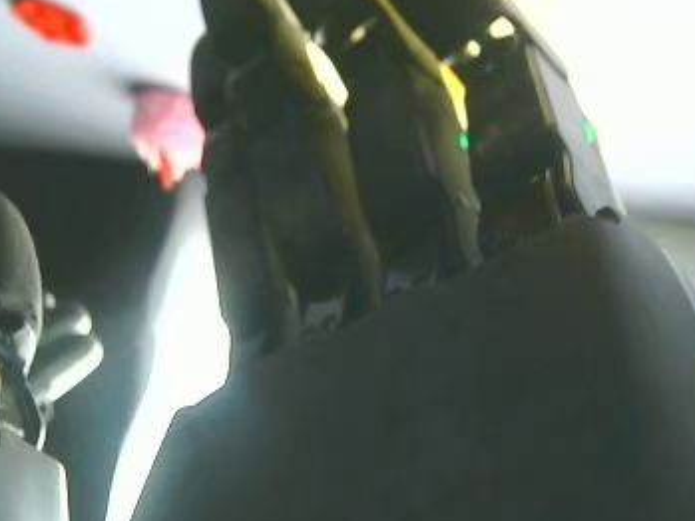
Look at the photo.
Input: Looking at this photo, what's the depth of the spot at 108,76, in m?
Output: 0.492 meters
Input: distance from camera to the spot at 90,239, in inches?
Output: 28.1 inches
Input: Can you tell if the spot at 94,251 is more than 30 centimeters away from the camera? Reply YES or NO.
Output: YES
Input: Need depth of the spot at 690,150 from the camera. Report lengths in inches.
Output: 16.8 inches
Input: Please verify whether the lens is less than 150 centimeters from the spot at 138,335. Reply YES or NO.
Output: YES
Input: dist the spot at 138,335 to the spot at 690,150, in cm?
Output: 52.0 centimeters
